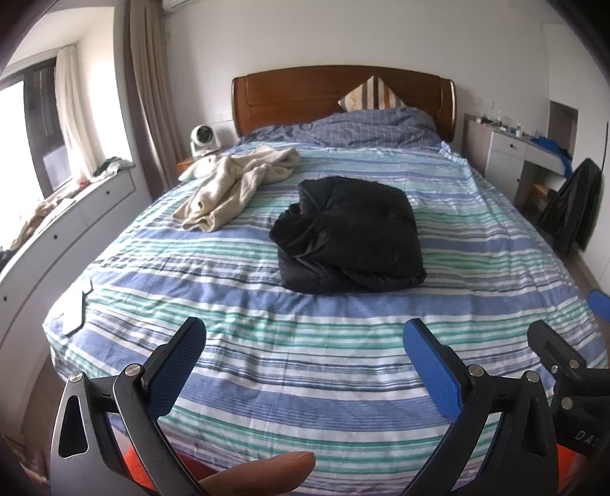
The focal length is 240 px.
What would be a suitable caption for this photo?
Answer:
A robot gripper faces a bed with a bundled black item and a crumpled cream cloth on its striped cover.
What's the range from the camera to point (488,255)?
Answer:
~0.467 meters
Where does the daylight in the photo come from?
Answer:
Daylight comes in through the bright window on the left.
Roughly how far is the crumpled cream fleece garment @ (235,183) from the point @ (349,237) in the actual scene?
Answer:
~0.601 meters
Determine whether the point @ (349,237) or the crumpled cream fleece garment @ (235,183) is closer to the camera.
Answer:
the point @ (349,237)
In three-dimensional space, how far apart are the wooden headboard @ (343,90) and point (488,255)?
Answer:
~1.531 meters
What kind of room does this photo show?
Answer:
It shows a bedroom.
